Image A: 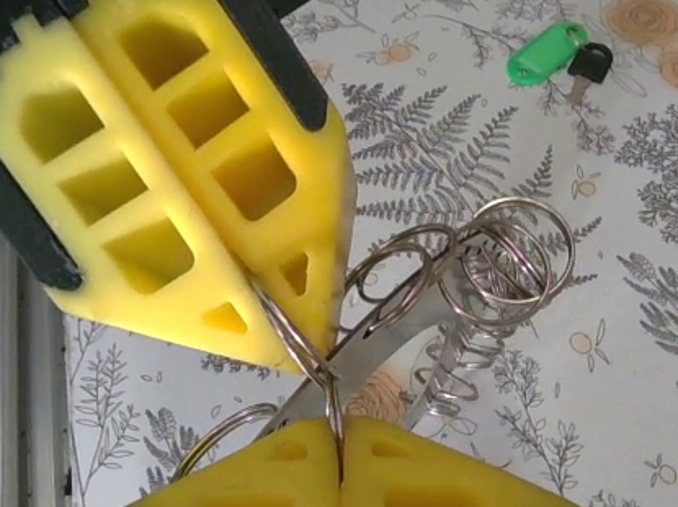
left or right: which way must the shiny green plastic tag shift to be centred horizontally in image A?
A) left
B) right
A) left
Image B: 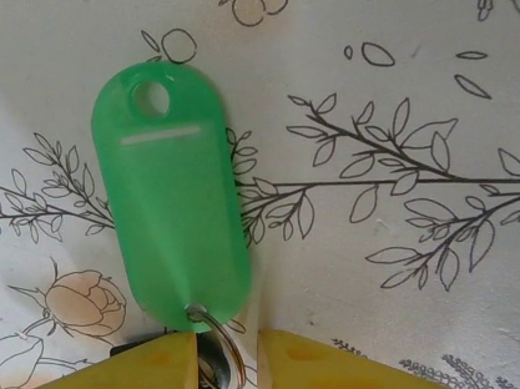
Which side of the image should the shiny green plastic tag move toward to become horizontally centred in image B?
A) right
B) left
A) right
